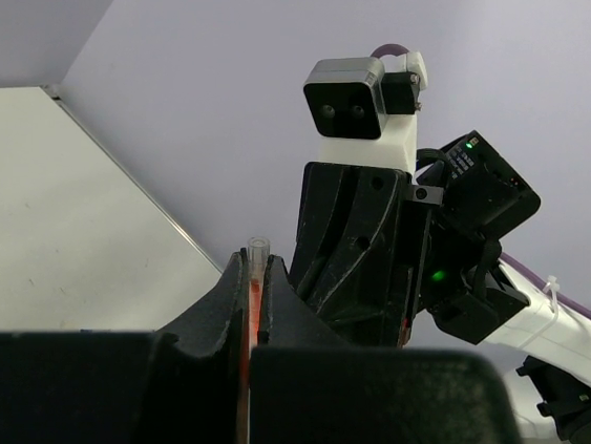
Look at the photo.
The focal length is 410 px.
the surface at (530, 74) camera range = 0.612 meters
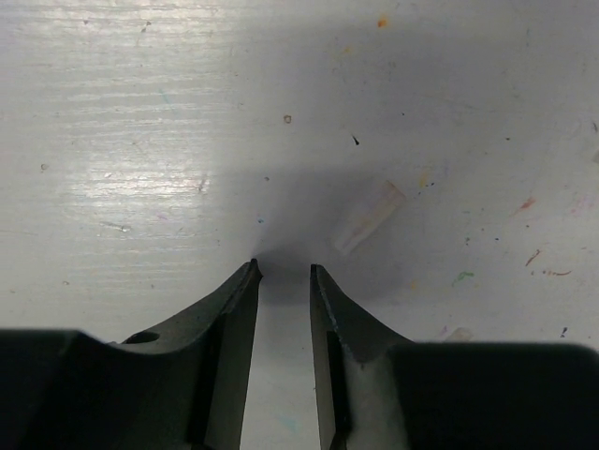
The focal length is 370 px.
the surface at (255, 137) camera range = 0.131 meters
